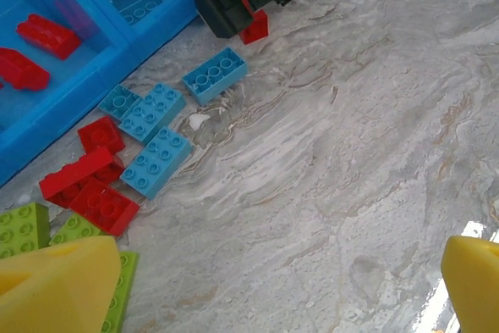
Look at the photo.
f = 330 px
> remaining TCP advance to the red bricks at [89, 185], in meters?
0.175 m.
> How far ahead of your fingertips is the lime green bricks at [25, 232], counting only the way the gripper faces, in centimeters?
14.2 cm.
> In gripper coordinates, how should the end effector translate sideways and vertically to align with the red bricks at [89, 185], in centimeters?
Left 17.0 cm and down 10.0 cm.
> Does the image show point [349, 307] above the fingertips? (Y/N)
N.
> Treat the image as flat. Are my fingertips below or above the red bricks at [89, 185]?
Below.
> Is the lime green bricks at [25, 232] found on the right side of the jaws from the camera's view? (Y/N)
N.
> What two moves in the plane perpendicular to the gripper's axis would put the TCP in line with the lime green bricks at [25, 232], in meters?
Left 0.214 m and down 0.126 m.
